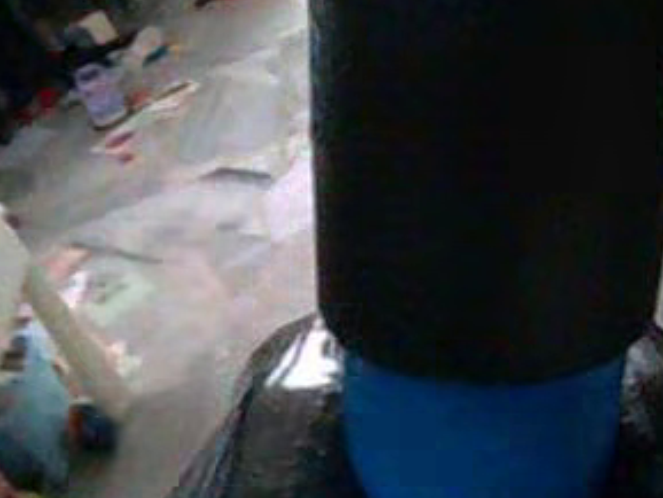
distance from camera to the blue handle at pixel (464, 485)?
Approximately 6.1 centimetres.

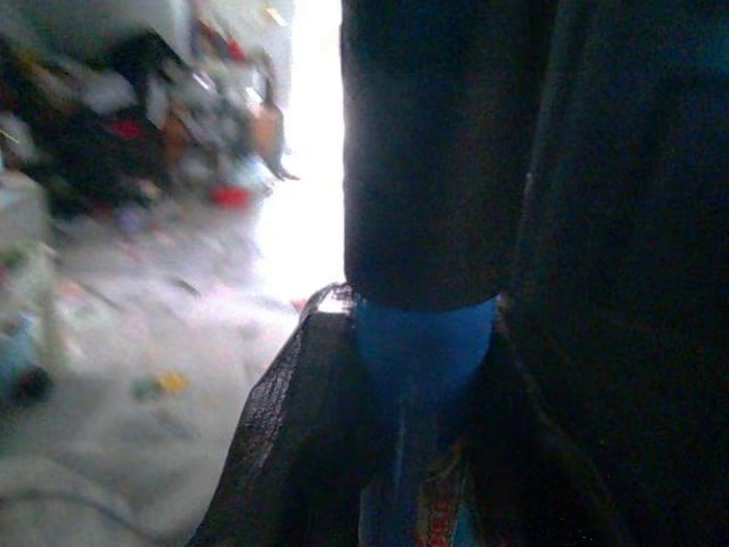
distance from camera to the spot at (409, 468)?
Approximately 7.2 centimetres.

